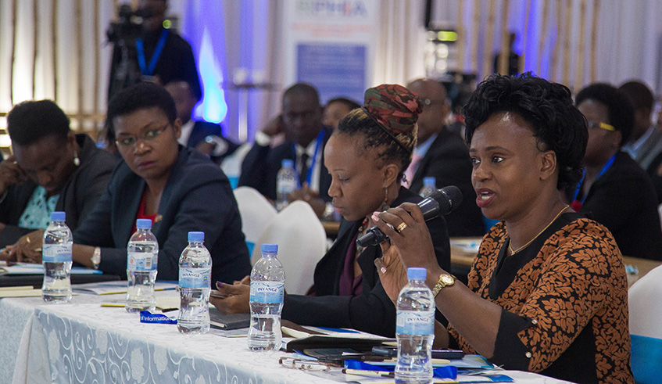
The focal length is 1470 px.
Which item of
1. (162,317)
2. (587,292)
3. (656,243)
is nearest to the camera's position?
(587,292)

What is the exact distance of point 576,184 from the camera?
11.9 feet

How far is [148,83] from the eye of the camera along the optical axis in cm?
583

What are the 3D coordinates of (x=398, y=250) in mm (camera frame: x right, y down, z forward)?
(144, 124, 3113)

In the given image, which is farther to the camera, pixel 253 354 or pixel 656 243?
pixel 656 243

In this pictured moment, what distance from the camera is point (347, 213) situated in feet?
14.4

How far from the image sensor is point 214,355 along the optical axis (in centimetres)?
307

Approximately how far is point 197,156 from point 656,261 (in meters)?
1.96

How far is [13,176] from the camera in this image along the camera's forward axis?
7375 mm

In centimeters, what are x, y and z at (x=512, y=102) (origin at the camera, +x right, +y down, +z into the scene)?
(43, -21, 346)

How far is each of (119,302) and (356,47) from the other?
12.8 m

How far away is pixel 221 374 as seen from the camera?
2963 millimetres

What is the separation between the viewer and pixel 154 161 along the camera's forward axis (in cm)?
559

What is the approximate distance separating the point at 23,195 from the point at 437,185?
2.52m

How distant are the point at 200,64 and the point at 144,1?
19.9 ft

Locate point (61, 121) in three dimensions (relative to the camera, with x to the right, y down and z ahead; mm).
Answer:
(-1236, -322, 6719)

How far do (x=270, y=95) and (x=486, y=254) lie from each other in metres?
15.5

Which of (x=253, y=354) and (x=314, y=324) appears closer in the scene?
(x=253, y=354)

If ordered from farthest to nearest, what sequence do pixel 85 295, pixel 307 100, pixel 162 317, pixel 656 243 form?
pixel 307 100 > pixel 656 243 > pixel 85 295 > pixel 162 317

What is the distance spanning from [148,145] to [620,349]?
8.76 feet

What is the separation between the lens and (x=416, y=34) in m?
20.3

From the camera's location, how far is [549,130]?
11.1ft
